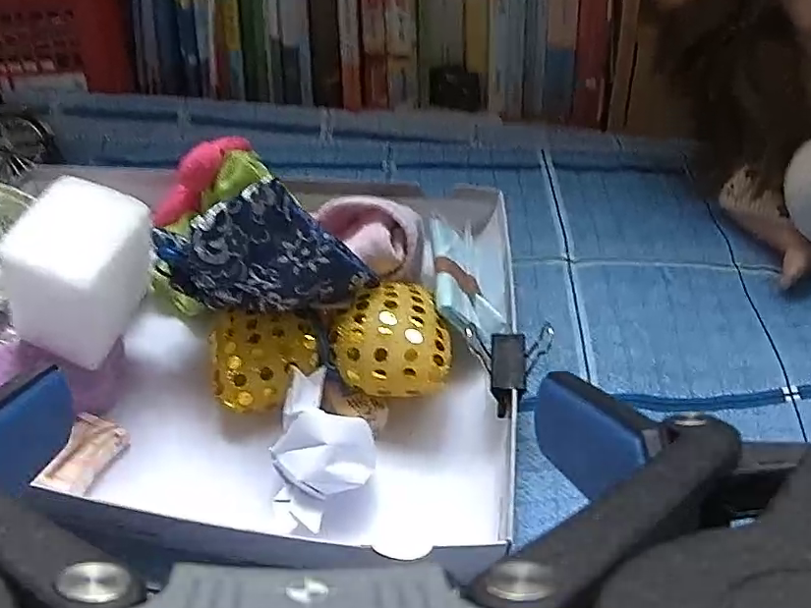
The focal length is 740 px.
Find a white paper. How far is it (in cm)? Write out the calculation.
Location: (326, 454)
Endpoints: (278, 438), (375, 465)
Apparent size = √((375 − 278)² + (465 − 438)²) = 101 px
True size ≈ 3.9 cm
Distance = focal length × true size / apparent size = 740 × 3.9 / 101 = 28.6 cm
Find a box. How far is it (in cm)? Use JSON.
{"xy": [196, 485], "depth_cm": 29.1}
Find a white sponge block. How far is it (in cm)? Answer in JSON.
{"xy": [75, 258], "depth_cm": 28.9}
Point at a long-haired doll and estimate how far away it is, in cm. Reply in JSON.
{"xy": [801, 11], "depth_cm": 36.5}
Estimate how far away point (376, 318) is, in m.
0.310
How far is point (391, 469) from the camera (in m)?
0.291
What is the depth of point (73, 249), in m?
0.293
